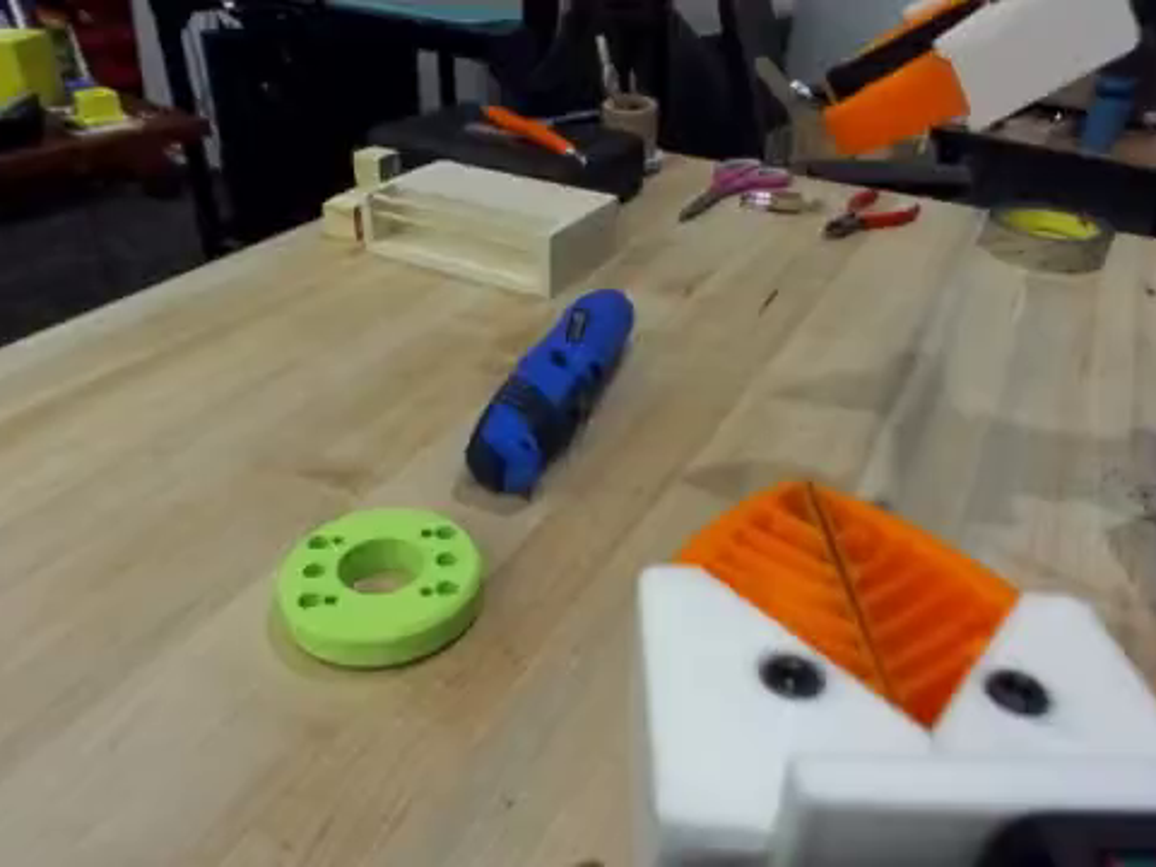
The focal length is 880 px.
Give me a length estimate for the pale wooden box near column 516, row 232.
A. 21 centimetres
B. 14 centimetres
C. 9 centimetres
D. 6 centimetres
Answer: A.
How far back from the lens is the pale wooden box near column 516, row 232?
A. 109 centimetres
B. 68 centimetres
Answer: B.
